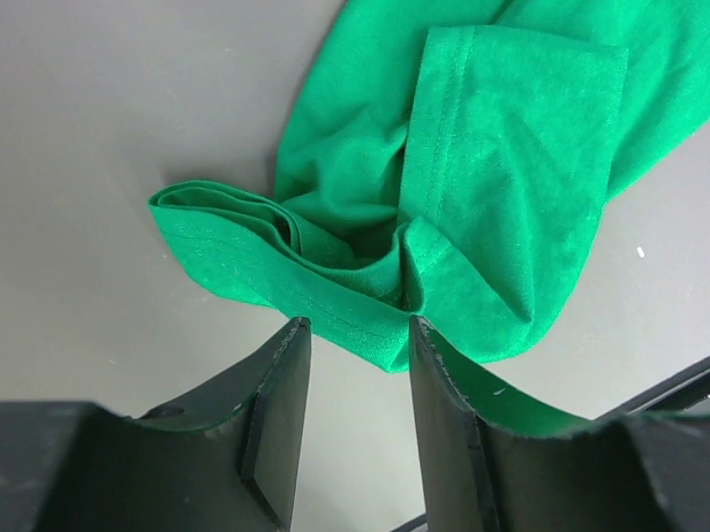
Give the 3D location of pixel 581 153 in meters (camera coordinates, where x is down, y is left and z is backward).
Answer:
(-0.050, -0.100, -0.198)

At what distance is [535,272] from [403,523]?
0.245 meters

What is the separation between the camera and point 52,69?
18.5 cm

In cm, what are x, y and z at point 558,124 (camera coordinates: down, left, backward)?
(-6.1, -8.8, -19.4)

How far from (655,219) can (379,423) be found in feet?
0.699

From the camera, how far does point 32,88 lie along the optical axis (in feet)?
0.612

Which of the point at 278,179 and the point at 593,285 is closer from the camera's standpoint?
the point at 278,179

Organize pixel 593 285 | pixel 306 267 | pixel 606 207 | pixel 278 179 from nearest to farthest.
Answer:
pixel 306 267
pixel 278 179
pixel 606 207
pixel 593 285

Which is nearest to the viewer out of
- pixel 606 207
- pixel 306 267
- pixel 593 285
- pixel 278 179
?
pixel 306 267

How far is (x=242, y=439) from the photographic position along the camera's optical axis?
0.068 metres

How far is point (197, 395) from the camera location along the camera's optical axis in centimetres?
8.3

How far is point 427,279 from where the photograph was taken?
0.200 meters

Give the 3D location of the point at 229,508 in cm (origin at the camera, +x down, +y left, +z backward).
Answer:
(3.6, 1.8, -6.5)

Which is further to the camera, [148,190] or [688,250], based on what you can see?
[688,250]

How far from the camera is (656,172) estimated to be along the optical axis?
255mm

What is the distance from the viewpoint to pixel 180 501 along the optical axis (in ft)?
0.174

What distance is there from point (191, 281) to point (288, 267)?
75mm

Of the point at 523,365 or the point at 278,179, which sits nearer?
the point at 278,179

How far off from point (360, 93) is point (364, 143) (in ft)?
0.089

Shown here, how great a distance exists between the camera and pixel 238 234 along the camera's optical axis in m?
0.187

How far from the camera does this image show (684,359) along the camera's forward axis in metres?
0.325

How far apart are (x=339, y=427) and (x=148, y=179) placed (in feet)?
0.621

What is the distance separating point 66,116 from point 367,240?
141 millimetres
